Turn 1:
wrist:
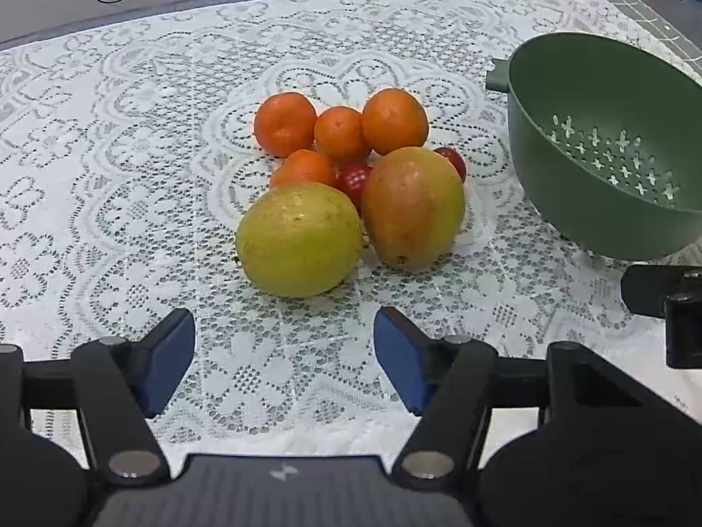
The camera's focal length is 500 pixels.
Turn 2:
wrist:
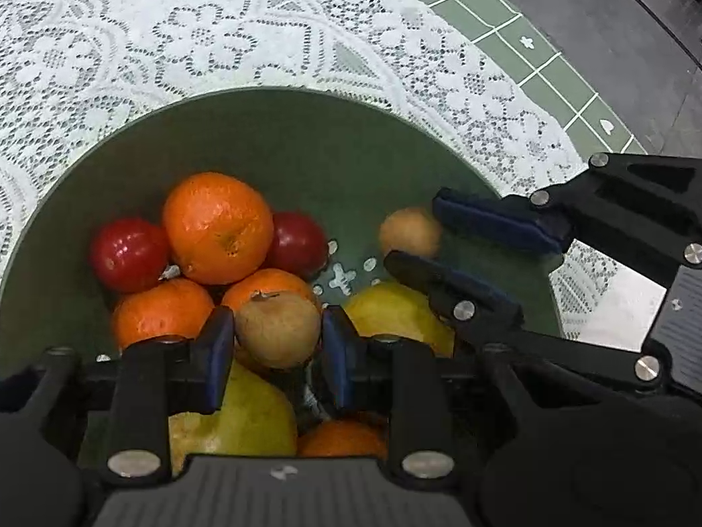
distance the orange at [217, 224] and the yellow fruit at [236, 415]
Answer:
about 2.7 inches
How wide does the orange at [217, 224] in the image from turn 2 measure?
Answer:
about 1.7 inches
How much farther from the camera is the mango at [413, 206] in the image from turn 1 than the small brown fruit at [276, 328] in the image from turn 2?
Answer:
4.9 inches
